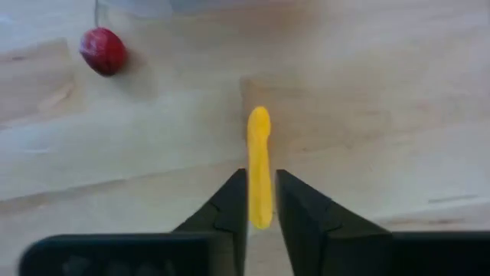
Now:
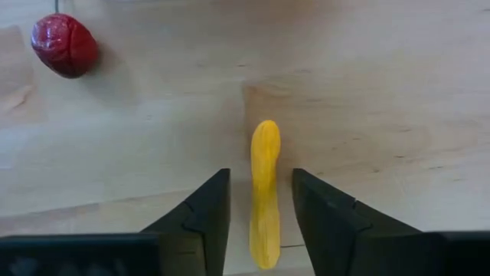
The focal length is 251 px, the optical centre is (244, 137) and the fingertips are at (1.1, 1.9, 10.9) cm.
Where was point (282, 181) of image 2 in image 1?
[273, 157]
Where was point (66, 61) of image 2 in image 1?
[105, 64]
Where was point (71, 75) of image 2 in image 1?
[108, 75]
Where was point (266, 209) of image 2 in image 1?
[260, 178]
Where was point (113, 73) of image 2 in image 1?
[138, 73]
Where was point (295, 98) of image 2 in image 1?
[282, 89]
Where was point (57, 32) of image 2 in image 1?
[99, 41]
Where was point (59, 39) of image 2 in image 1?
[101, 47]
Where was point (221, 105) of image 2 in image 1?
[223, 96]
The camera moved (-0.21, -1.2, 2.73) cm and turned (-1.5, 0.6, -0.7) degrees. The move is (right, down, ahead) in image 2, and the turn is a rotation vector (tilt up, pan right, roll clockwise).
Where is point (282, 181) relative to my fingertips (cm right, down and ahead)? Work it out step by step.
Match in image 1: (273, 157)
Lens distortion: small
Corrected for the turn = (273, 157) rotated by (1.5, -0.6, 0.7) degrees = (270, 151)
Parallax in y = 151 - 181 = -30 px
Pixels from centre = 151 - 137 = 14 px
Depth = (focal length * move down - pixels from centre * move ahead) / parallax = (251 * (-1.2) - 14 * 2.73) / (-30) = (-301.2 - 38.22) / (-30) = -339.42 / (-30) = 11.3 cm
Right of the camera = (x - centre x) * depth / focal length = (282 - 244) * 11.3 / 251 = 1.7 cm
Down from the camera = (y - centre y) * depth / focal length = (181 - 137) * 11.3 / 251 = 2.0 cm
From the fingertips = (right, down, depth) - fingertips = (1.7, 2.0, 11.3) - (1.1, 1.9, 10.9) = (0.6, 0.1, 0.4) cm
Is that point where the fingertips would close? yes
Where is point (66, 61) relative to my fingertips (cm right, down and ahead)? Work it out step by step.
Match in image 1: (105, 64)
Lens distortion: small
Corrected for the turn = (105, 64) rotated by (1.5, -0.6, 0.7) degrees = (101, 55)
Parallax in x = 101 - 66 = 35 px
Pixels from centre = 101 - 244 = -143 px
Depth = (focal length * move right - pixels from centre * move ahead) / parallax = (251 * (-0.21) - (-143) * 2.73) / 35 = (-52.71 - (-390.39)) / 35 = 337.68 / 35 = 9.6 cm
Right of the camera = (x - centre x) * depth / focal length = (66 - 244) * 9.6 / 251 = -6.8 cm
Down from the camera = (y - centre y) * depth / focal length = (61 - 137) * 9.6 / 251 = -2.9 cm
From the fingertips = (right, down, depth) - fingertips = (-6.8, -2.9, 9.6) - (1.1, 1.9, 10.9) = (-7.9, -4.8, -1.3) cm
Is that point where the fingertips would close? no
